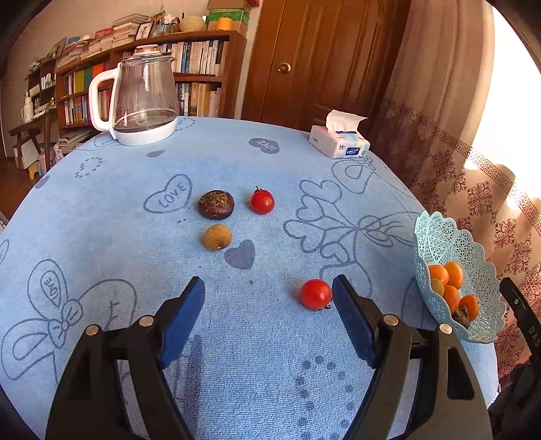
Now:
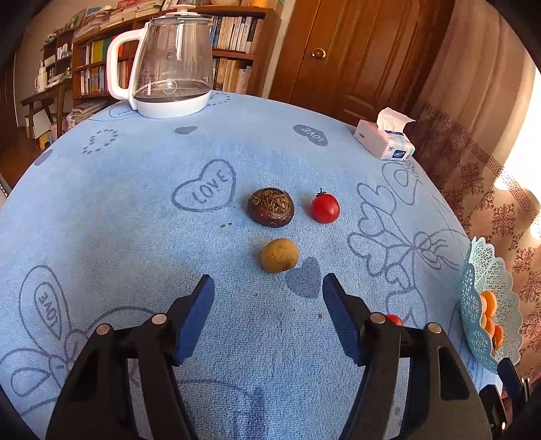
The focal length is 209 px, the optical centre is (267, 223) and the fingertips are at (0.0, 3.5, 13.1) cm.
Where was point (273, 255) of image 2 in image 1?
[210, 236]
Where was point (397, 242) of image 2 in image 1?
[337, 225]
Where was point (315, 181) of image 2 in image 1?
[259, 183]
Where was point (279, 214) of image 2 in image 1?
[219, 208]
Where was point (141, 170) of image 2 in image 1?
[120, 187]
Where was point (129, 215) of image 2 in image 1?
[111, 219]
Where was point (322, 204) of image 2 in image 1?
[258, 199]
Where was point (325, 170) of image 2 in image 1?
[271, 173]
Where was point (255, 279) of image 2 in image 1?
[200, 256]
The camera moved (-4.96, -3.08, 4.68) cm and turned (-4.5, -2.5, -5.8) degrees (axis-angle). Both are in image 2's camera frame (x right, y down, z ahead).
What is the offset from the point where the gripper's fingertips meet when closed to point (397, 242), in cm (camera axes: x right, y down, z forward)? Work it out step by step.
Match in image 1: (337, 225)
Lens distortion: too large to triangulate
Depth ≈ 21.0 cm
Right of the camera ≈ 15.2 cm
Down from the camera ≈ 2.3 cm
Offset = (right, down, depth) − fingertips = (15.2, 2.3, 21.0) − (0.0, 3.5, 13.1) = (15.2, -1.2, 7.9) cm
Would closing now pinch that exact spot? no
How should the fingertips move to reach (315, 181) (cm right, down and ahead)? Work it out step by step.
Match in image 1: (259, 183)
Lens distortion: small
Without the rotation = (259, 183) rotated by (4.5, 2.5, 5.8) degrees = (273, 166)
Parallax in x = 273 − 315 = -42 px
Pixels from centre = 273 − 267 = 6 px
Depth = (focal length × move right − pixels from centre × move ahead) ÷ parallax = (209 × (-4.96) − 6 × 4.68) ÷ (-42) = (-1036.64 − 28.08) ÷ (-42) = -1064.72 ÷ (-42) = 25.4 cm
Right of the camera ≈ 6.0 cm
Down from the camera ≈ -5.2 cm
Offset = (right, down, depth) − fingertips = (6.0, -5.2, 25.4) − (0.0, 3.5, 13.1) = (6.0, -8.7, 12.3) cm
Would closing now pinch that exact spot? no
